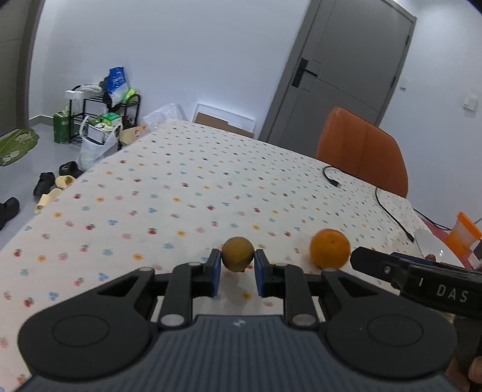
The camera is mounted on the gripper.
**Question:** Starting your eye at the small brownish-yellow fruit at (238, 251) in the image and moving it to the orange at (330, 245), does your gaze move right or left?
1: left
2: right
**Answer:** 2: right

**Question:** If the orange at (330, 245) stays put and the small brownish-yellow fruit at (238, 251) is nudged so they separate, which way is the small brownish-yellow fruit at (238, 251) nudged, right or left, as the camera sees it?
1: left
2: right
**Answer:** 1: left

